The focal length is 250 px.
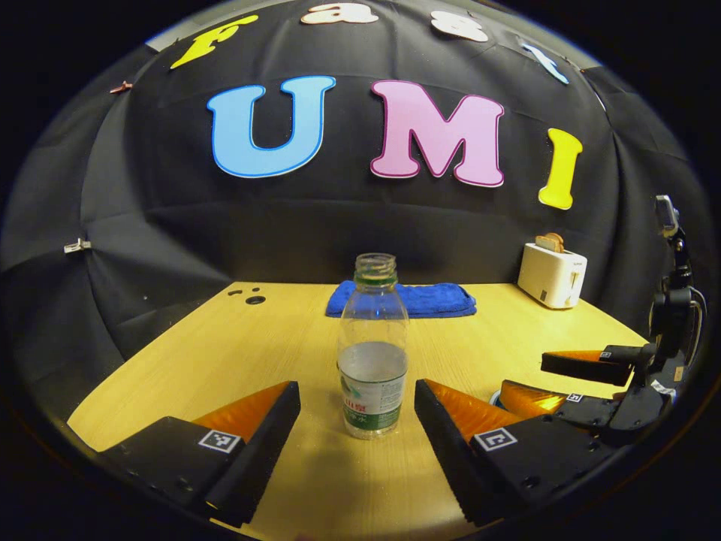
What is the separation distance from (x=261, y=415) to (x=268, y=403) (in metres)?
0.014

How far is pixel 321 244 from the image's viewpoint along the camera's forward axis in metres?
0.544

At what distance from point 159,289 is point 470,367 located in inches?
30.56

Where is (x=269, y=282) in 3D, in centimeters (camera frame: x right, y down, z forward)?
(-23.3, 3.4, 58.6)

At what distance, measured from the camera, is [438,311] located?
0.447 m

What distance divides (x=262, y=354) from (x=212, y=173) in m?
0.457

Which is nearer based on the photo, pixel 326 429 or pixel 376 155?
pixel 326 429

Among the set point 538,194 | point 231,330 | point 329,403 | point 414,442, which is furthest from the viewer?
point 538,194

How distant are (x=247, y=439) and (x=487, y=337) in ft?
1.350

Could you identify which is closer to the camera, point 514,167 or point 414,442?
point 414,442

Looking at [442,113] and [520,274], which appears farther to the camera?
[520,274]

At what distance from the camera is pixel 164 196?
43.4 cm

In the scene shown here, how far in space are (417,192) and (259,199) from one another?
350 millimetres

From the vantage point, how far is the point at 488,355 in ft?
1.062

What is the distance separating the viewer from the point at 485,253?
0.578 meters

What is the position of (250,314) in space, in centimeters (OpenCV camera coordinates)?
(-22.4, 10.2, 44.5)

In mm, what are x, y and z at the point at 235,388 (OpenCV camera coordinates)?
(-164, 177, 252)

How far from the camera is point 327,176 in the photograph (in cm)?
46.7

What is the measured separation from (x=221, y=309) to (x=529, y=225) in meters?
0.830

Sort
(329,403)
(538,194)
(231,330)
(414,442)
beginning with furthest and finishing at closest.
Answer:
1. (538,194)
2. (231,330)
3. (329,403)
4. (414,442)

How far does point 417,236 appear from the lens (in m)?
0.546

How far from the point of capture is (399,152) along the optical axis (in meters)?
0.445

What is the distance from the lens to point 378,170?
0.465 metres
